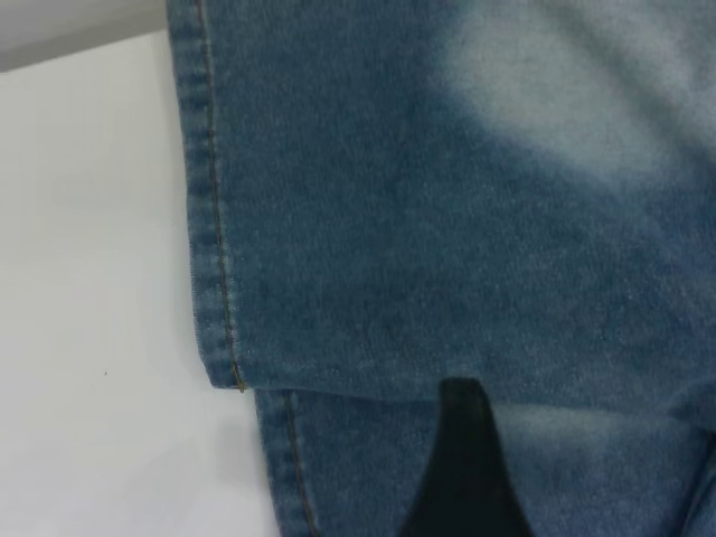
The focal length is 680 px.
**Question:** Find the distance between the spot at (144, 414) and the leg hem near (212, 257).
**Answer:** 7.5cm

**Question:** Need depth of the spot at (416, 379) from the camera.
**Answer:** 30.4cm

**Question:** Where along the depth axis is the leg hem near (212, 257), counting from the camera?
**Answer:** 30.9cm

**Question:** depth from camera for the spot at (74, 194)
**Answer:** 31.5cm

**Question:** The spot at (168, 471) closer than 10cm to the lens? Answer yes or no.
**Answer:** No

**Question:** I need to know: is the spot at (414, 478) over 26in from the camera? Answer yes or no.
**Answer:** No

